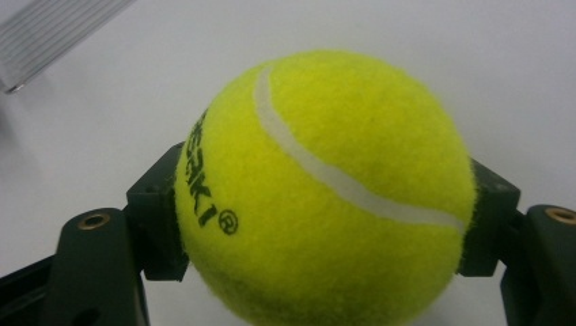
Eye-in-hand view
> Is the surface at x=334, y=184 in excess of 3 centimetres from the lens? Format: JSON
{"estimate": true}
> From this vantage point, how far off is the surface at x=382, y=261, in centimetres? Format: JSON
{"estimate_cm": 5.4}
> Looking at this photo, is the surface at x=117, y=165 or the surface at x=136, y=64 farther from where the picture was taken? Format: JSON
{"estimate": "surface at x=136, y=64"}
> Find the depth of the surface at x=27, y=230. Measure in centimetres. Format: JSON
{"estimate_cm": 19.5}
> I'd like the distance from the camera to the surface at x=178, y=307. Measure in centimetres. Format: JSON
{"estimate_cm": 15.6}
